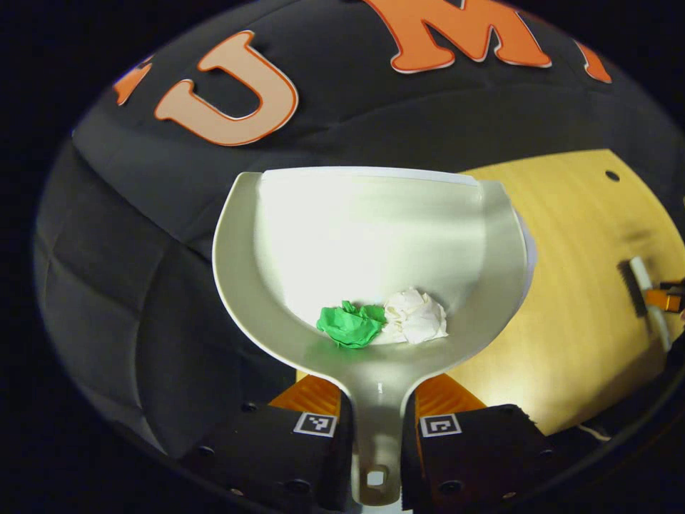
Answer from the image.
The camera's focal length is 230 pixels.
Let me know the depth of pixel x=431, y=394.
0.084 metres.

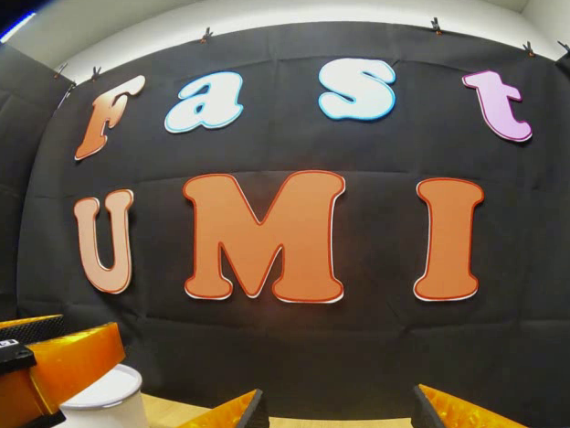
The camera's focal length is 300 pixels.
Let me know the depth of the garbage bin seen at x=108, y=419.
0.273 metres.

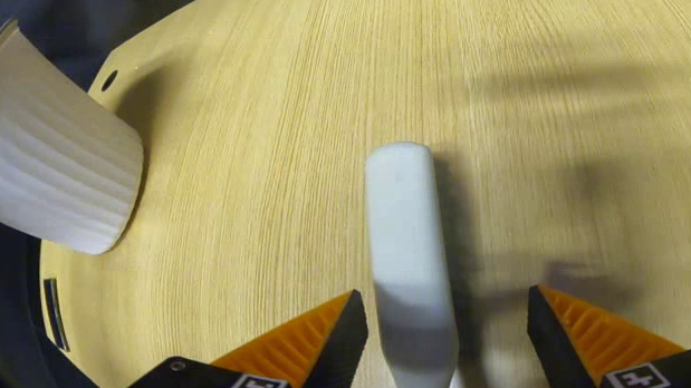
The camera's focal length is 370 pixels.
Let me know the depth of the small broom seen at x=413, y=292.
0.141 metres.

